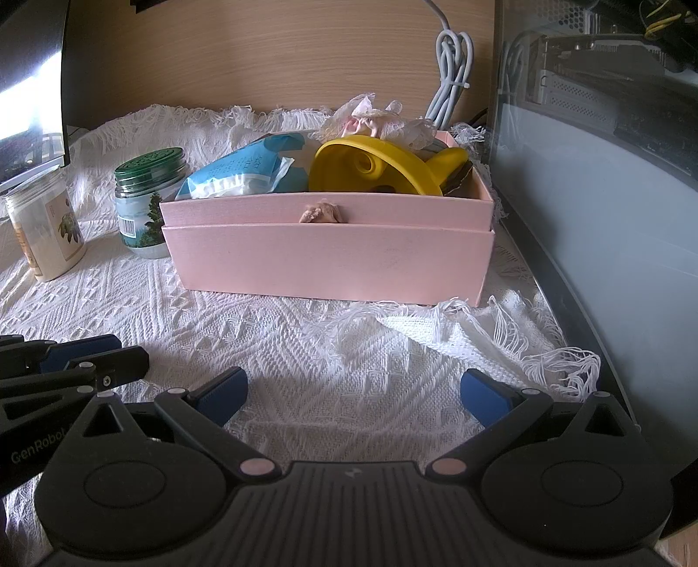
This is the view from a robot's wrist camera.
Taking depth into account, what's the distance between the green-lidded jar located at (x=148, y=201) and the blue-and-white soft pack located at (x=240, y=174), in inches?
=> 4.3 in
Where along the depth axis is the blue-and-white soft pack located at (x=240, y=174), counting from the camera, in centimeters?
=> 16.4 cm
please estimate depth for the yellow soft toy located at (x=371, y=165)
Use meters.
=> 0.181 m
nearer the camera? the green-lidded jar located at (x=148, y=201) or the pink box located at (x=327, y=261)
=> the pink box
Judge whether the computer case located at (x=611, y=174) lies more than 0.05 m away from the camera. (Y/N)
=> Y
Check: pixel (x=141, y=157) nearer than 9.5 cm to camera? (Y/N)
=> N
